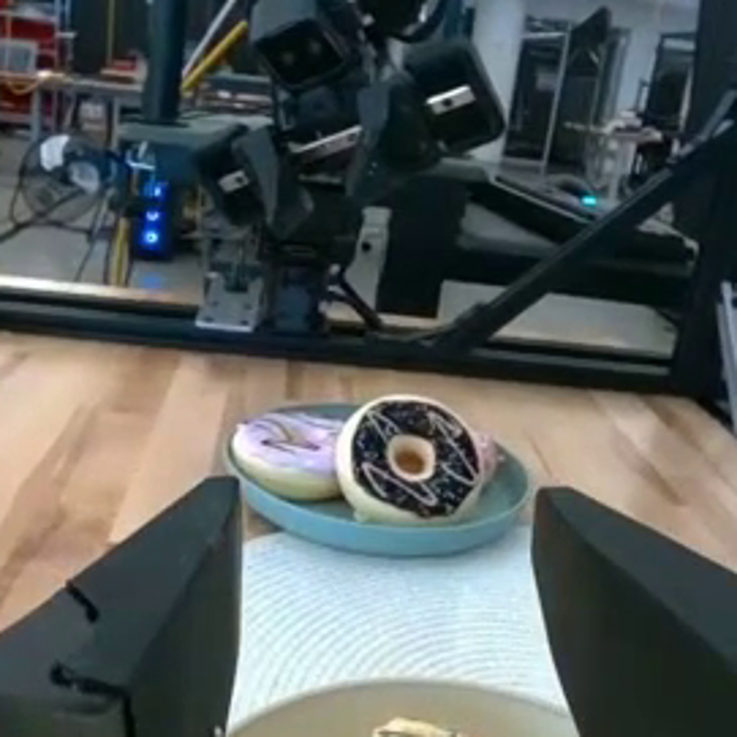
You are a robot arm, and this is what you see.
Question: Looking at the beige plate at x=316, y=727, would the lilac-white donut at x=286, y=441 have to come closer to the camera or go farther from it to end up there?
Answer: closer

Question: Taking the lilac-white donut at x=286, y=441 as the starting point, is the beige plate at x=316, y=727 up or down in the frame?
Answer: down

Question: Would the lilac-white donut at x=286, y=441 be too wide to fit between fingers spread 0.9 in apart? Yes or no?
Answer: yes

